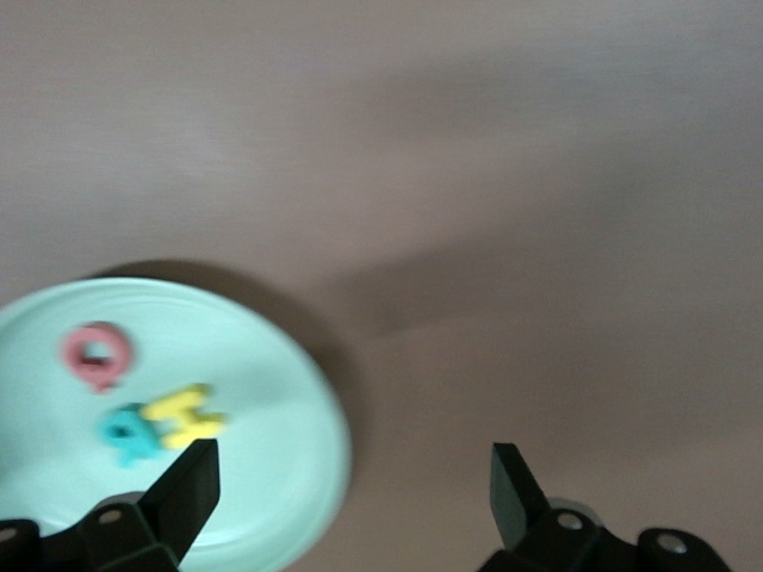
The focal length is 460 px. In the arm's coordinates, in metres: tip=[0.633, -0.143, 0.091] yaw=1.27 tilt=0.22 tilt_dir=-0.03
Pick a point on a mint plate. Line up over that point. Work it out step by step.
Mint plate: pixel (286, 478)
Where the gripper would land: (355, 352)
Offset right in the image ~ -0.044 m
Offset up in the image ~ -0.075 m
Image right, in the arm's axes = (cos(yaw), sin(yaw)) = (cos(1.27), sin(1.27)) = (0.296, 0.955)
Image up, in the arm's axes = (-sin(yaw), cos(yaw)) = (-0.955, 0.296)
Move = offset right * image right + offset up * image up = -0.044 * (0.296, 0.955) + (-0.075) * (-0.955, 0.296) = (0.059, -0.064) m
Goal = tip + move = (0.633, -0.143) + (0.059, -0.064) = (0.692, -0.207) m
Distance to move = sqrt(0.059**2 + (-0.064)**2) = 0.087 m
Lined up to begin with (within 0.02 m)? 0.087 >= 0.02, so no
